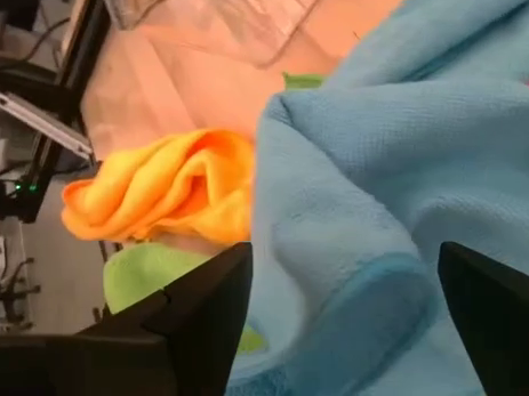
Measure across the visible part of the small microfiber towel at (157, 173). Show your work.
Actual size ≈ 9.0 cm
Endpoints: (156, 233), (159, 141)
Apparent size = √((159 − 156)² + (233 − 141)²) = 92 px
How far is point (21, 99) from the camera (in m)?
0.54
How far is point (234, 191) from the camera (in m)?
0.27
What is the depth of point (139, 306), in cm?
6.6
